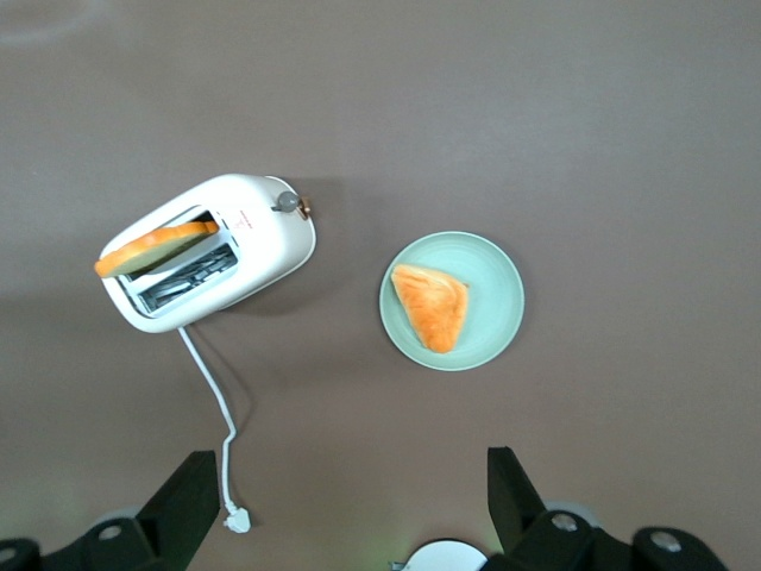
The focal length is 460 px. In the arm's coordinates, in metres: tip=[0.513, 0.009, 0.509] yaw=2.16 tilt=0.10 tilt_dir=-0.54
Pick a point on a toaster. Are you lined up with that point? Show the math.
Toaster: at (265, 238)
Spot straight below the gripper: (413, 263)
Error right in the picture ≈ -0.159 m
Error up in the picture ≈ 0.048 m
Picture right, in the arm's axes = (cos(yaw), sin(yaw)) = (cos(2.16), sin(2.16)) = (-0.556, 0.831)
Picture up, in the arm's axes = (-sin(yaw), cos(yaw)) = (-0.831, -0.556)
Move = error right × picture right + error up × picture up = -0.159 × (-0.556, 0.831) + 0.048 × (-0.831, -0.556) = (0.049, -0.159) m
Goal = tip + move = (0.513, 0.009) + (0.049, -0.159) = (0.562, -0.150) m
Length of the move = √(0.049² + (-0.159)²) = 0.166 m
Lined up (within 0.02 m)? 0.166 ≥ 0.02, so no
